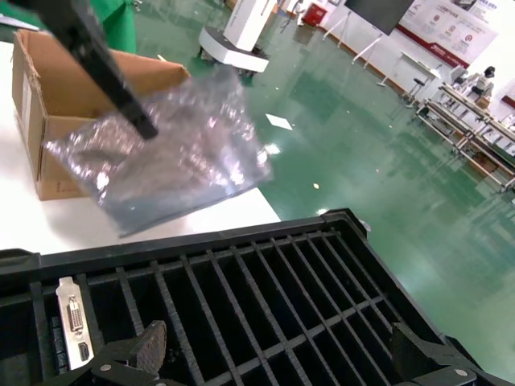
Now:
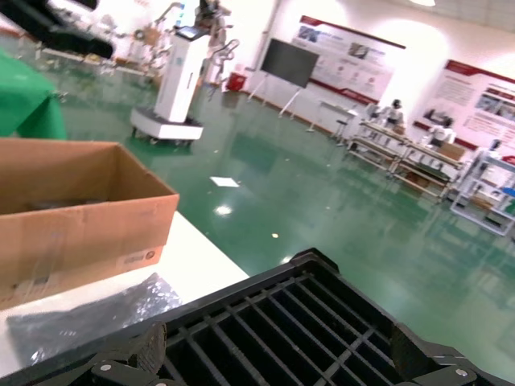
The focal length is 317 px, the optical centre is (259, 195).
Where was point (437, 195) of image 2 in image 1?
[501, 184]
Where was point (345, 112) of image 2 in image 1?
[426, 71]
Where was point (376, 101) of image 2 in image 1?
[467, 65]
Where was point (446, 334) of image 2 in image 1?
[461, 320]
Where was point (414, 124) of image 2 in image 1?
[503, 99]
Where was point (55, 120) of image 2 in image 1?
[128, 28]
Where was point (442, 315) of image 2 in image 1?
[463, 303]
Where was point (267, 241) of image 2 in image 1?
[307, 190]
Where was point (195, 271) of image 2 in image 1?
[232, 203]
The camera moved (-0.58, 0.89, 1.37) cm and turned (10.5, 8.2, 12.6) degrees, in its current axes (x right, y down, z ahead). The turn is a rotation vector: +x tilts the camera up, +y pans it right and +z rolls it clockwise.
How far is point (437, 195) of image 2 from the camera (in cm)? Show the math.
Same point in image 1: (501, 184)
Lens distortion: small
Corrected for the turn = (501, 184) rotated by (-10.5, -8.2, -12.6) degrees = (434, 197)
Shift in x = 434 - 437 = -3 px, too small to triangulate
Estimated depth: about 575.1 cm
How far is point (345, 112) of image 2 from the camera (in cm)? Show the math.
Same point in image 1: (426, 71)
Lens distortion: small
Corrected for the turn = (426, 71) rotated by (-10.5, -8.2, -12.6) degrees = (343, 114)
Shift in x = 343 - 345 = -2 px, too small to triangulate
Estimated depth: about 655.3 cm
